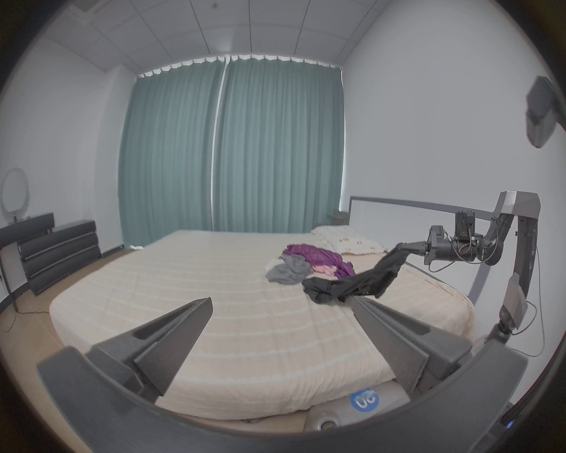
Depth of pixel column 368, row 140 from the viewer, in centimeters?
about 131.4 cm
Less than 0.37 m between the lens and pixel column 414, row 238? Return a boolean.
false
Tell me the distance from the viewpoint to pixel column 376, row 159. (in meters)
about 1.233 m
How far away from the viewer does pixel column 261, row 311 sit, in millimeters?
about 515 mm
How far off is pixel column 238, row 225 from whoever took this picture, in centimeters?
about 191.1 cm
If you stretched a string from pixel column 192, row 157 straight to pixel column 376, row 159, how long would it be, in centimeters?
about 208.7 cm
